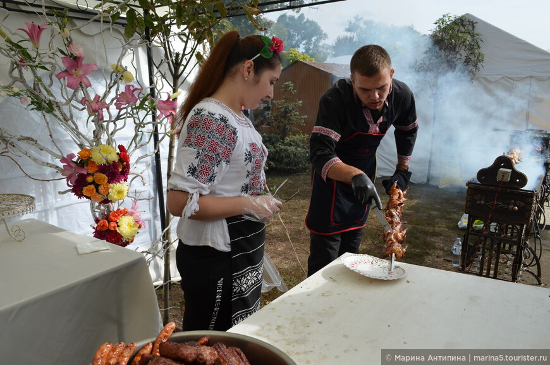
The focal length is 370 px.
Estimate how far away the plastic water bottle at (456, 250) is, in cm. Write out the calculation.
Endpoints: (457, 237), (455, 266)
Actual size: about 37.2 cm
Apparent size = sqrt((457 - 455)^2 + (266 - 237)^2) = 29 px
Distance from the camera = focal length * actual size / apparent size = 370 * 37.2 / 29 = 474.6 cm
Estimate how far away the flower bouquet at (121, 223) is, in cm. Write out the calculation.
Endpoints: (92, 226), (144, 226)
Actual size: about 32.1 cm
Apparent size = 144 - 92 = 52 px
Distance from the camera = focal length * actual size / apparent size = 370 * 32.1 / 52 = 228.4 cm
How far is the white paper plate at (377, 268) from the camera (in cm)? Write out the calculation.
Endpoints: (341, 259), (404, 275)
Actual size: about 31.1 cm
Apparent size = sqrt((404 - 341)^2 + (275 - 259)^2) = 65 px
Distance from the camera = focal length * actual size / apparent size = 370 * 31.1 / 65 = 177.0 cm
